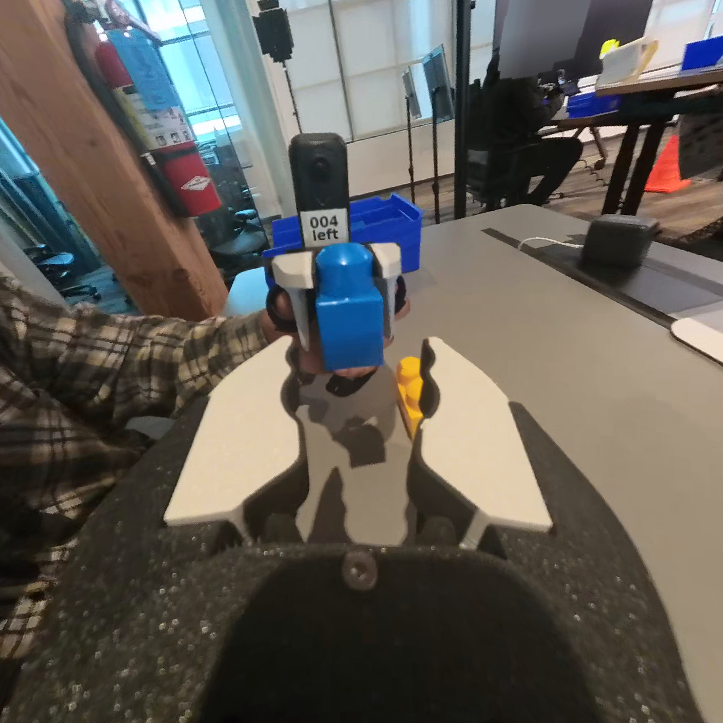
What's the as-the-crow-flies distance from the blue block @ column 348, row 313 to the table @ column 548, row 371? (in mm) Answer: Approx. 277 mm.
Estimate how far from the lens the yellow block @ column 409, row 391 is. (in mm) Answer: Approx. 262 mm.
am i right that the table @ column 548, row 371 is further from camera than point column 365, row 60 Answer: No.
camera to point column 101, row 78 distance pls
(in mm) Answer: Approx. 559 mm.
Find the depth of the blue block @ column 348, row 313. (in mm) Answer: Approx. 141 mm.
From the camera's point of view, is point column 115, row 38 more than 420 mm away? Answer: Yes.
